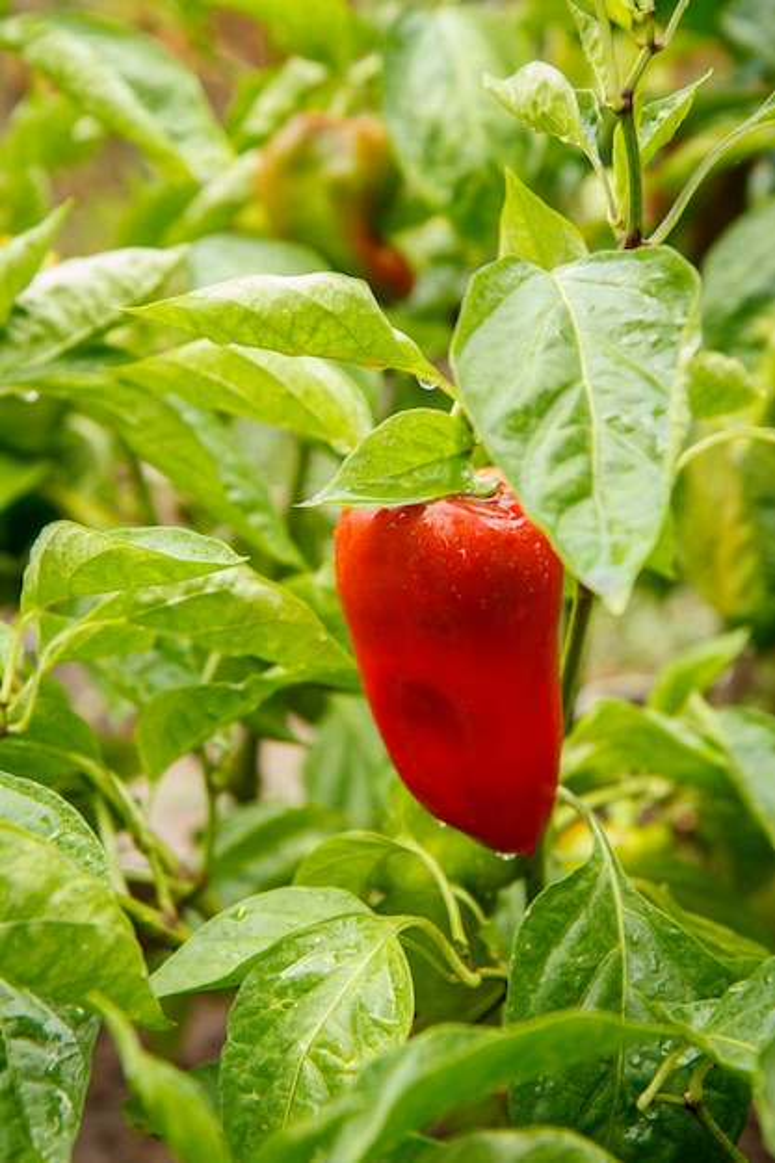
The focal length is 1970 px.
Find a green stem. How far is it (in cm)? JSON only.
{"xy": [632, 177], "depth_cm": 56.6}
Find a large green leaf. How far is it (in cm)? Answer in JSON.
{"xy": [584, 398], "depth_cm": 52.1}
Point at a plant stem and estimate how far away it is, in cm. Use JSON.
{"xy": [575, 647], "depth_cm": 64.3}
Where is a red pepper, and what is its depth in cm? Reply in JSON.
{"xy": [461, 656], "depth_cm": 59.2}
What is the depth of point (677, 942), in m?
0.62
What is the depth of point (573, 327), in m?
0.54
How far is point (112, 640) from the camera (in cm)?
64.6
